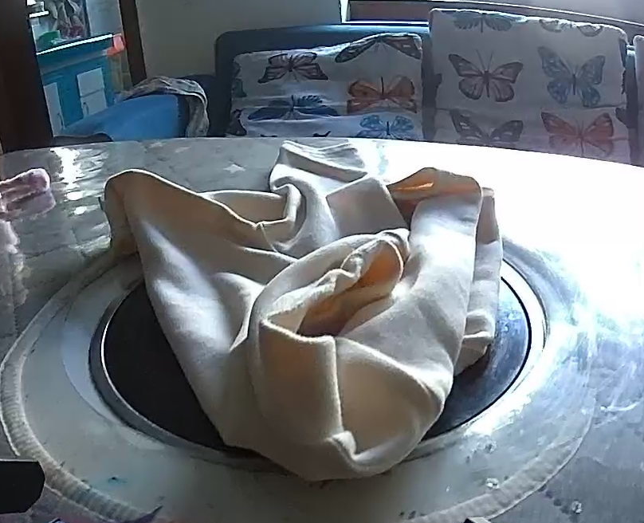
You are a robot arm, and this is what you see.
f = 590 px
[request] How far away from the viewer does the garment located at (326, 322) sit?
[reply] 22.0 centimetres.
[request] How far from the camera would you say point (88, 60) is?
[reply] 339.9 centimetres.
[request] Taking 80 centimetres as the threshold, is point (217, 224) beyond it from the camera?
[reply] No.
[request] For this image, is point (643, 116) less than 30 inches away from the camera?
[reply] No.
